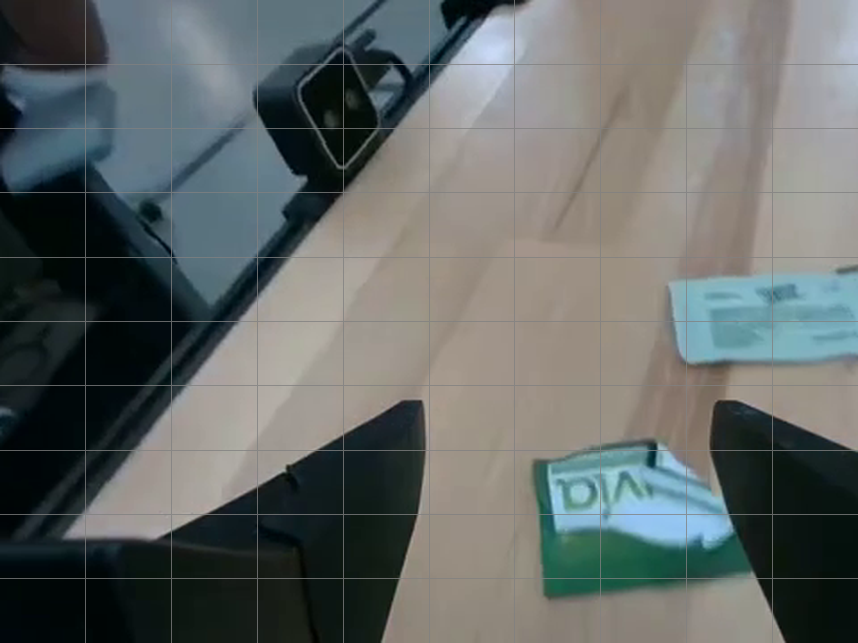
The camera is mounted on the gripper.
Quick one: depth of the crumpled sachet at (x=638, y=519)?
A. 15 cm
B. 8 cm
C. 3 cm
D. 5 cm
A

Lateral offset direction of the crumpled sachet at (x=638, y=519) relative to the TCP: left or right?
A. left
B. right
B

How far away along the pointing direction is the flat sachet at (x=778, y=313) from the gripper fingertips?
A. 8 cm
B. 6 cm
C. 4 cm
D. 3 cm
A

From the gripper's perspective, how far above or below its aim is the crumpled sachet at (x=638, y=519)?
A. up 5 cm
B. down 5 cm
B

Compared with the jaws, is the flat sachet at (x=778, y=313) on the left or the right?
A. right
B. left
A

